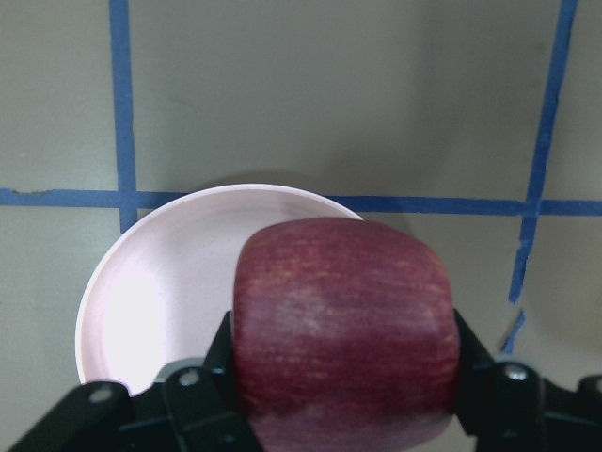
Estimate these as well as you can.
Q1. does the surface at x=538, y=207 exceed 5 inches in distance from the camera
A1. yes

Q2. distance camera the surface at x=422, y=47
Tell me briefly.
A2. It's roughly 9.5 inches from the lens.

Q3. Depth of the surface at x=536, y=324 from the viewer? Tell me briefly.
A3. Close to 11.4 inches.

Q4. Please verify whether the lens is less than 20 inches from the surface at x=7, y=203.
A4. yes

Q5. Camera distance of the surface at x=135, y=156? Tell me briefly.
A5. Looks like 9.7 inches.

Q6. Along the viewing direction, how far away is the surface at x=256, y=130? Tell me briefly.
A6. About 9.7 inches.

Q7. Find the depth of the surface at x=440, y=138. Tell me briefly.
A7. Depth: 10.0 inches.

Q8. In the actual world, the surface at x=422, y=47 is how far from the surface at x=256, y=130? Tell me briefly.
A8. roughly 4.0 inches

